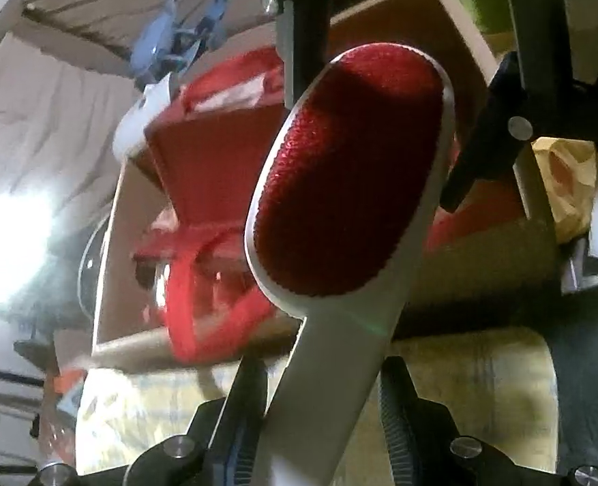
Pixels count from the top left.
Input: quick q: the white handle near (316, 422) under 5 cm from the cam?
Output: No.
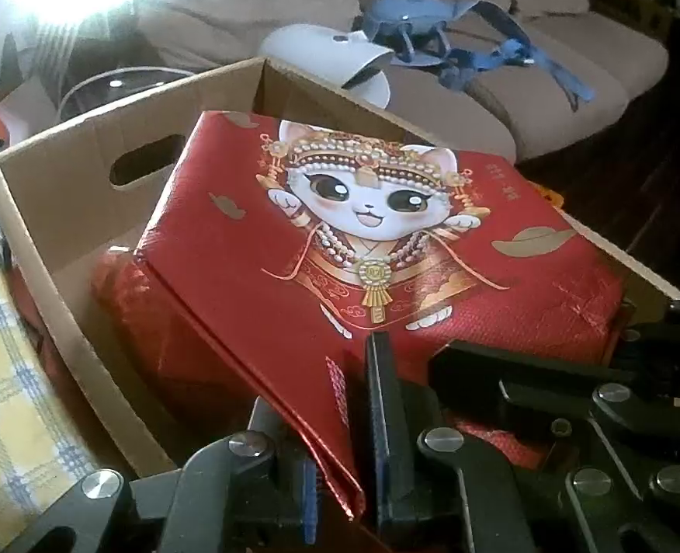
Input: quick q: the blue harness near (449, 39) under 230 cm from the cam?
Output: Yes.
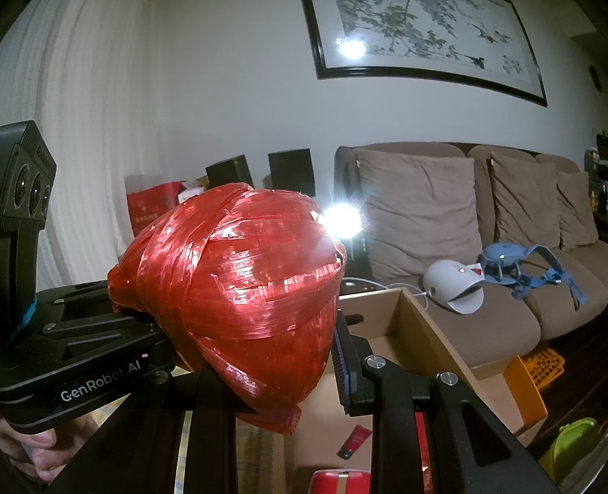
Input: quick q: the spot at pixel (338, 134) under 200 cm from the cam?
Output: Yes.
